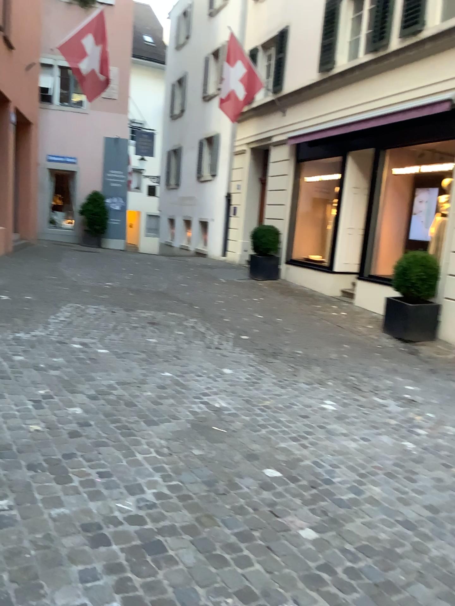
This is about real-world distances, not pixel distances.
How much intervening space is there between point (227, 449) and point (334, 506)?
2.39 ft

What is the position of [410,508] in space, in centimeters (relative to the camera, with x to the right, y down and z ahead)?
(100, 116, 274)

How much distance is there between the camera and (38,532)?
77.2 inches

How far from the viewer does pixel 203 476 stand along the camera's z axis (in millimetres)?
2672

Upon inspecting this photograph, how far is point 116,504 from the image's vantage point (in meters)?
2.25

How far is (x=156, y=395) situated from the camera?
12.5 feet

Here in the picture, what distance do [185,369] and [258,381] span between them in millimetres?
684

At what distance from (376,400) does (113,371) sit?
7.94 ft

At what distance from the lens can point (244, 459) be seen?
9.75ft

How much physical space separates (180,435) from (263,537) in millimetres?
1034

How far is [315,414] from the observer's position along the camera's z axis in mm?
4016

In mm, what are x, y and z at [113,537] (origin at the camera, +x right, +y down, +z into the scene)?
(-453, 968, 2018)

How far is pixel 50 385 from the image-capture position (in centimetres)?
359

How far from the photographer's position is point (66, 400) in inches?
133

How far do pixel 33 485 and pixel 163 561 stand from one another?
74 cm

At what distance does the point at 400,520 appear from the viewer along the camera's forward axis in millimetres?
2588

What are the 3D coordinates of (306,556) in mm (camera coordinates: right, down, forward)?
(336, 1106, 2139)
